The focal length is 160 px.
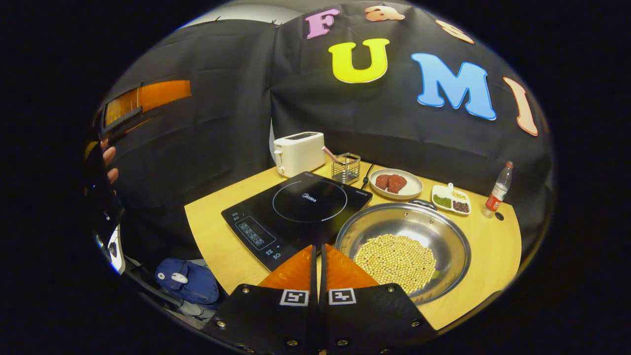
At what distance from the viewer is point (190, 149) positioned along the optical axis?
77.6cm

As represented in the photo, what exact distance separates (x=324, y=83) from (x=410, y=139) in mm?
534

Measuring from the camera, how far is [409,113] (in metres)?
0.533

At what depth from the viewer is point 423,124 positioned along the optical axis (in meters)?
0.513

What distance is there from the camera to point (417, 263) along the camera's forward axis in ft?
0.807

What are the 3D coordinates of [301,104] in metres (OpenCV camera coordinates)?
(-0.089, -0.501, 0.813)

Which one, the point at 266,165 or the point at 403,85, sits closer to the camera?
the point at 403,85

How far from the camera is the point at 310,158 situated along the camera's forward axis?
66.1 cm

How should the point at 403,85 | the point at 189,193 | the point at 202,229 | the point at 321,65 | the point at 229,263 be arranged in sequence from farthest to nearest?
the point at 189,193
the point at 321,65
the point at 403,85
the point at 202,229
the point at 229,263

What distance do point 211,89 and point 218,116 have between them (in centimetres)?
24.4

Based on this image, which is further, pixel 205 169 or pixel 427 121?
pixel 205 169

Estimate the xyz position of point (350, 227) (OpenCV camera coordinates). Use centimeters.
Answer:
(6.6, 10.3, 29.7)

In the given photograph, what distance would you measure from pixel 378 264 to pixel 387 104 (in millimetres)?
689

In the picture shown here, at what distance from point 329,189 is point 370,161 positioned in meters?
0.413

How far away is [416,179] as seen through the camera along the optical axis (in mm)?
558

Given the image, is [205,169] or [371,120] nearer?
[371,120]

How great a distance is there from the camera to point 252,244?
27.3 centimetres

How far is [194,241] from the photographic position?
2.743ft

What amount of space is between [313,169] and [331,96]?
44.9cm

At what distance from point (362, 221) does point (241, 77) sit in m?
1.242

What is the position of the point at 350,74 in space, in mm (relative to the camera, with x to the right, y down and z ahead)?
(160, -581, 590)

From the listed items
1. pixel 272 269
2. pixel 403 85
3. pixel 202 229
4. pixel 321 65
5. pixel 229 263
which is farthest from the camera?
pixel 321 65

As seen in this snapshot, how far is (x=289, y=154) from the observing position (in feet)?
1.878
